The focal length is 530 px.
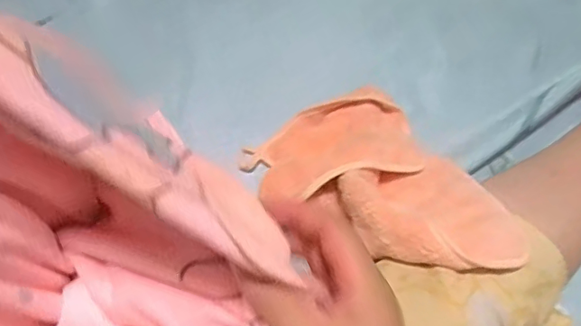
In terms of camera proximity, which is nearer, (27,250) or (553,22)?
(27,250)

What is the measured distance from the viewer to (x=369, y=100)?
59.6cm

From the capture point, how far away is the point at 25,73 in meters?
0.202

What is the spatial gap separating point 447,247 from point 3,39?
1.133ft

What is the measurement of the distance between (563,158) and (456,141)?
0.112 metres

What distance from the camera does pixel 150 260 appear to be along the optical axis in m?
0.319

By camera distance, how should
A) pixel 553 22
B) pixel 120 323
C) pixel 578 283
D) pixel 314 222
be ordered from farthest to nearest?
1. pixel 553 22
2. pixel 578 283
3. pixel 120 323
4. pixel 314 222

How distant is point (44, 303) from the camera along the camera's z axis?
1.064 feet

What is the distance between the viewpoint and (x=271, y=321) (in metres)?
0.266

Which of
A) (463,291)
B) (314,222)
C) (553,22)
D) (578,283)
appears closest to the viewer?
(314,222)

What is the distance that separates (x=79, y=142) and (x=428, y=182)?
1.329ft

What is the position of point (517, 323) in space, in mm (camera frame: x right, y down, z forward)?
(186, 132, 436)

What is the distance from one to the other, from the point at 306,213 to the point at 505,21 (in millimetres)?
516

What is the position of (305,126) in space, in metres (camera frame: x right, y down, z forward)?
(0.017, -0.041, 0.597)

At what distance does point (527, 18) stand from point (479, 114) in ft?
0.573

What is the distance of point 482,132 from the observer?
1.990ft

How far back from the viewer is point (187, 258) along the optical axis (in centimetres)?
30.3

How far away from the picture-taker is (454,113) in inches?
24.45

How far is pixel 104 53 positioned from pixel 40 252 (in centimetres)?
43.3

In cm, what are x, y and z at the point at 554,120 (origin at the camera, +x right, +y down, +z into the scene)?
(31.5, -5.1, 63.7)

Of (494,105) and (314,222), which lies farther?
(494,105)

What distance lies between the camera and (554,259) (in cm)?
45.9

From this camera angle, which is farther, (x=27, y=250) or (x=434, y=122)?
(x=434, y=122)
